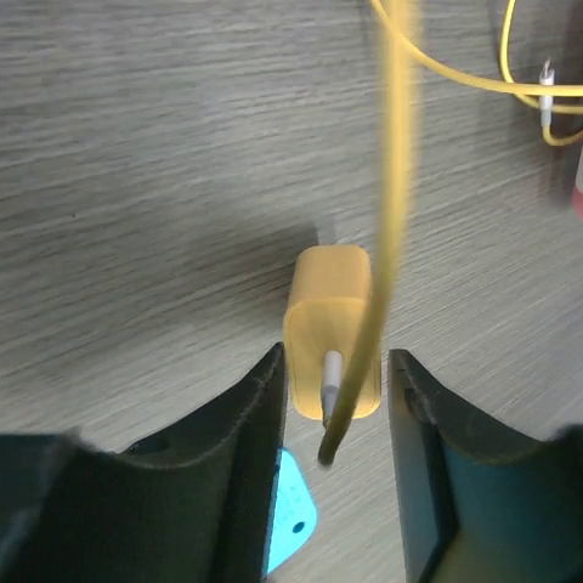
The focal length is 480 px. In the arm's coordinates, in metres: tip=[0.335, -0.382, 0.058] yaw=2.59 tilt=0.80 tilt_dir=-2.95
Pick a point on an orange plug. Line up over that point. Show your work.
Orange plug: at (333, 322)
Where the gripper would land: (275, 310)
Offset right in the picture ≈ -0.006 m (measured in the arm's xy plane; from this camera angle, the point appears right of the landing spot)
Offset up in the picture ≈ 0.014 m (measured in the arm's xy plane; from this camera angle, the point appears below the landing spot)
Picture right, in the arm's axes = (cos(yaw), sin(yaw)) = (cos(2.59), sin(2.59)) = (-0.852, 0.524)
Picture up, in the arm's axes = (-sin(yaw), cos(yaw)) = (-0.524, -0.852)
Move = offset right · picture right + offset up · picture up = -0.006 · (-0.852, 0.524) + 0.014 · (-0.524, -0.852) = (-0.002, -0.015) m
New position = tip + move = (0.335, -0.382) + (-0.002, -0.015) = (0.333, -0.397) m
Length of the move = √((-0.002)² + (-0.015)²) = 0.015 m
Lined up before the move (within 0.02 m)? 0.015 < 0.02, so yes
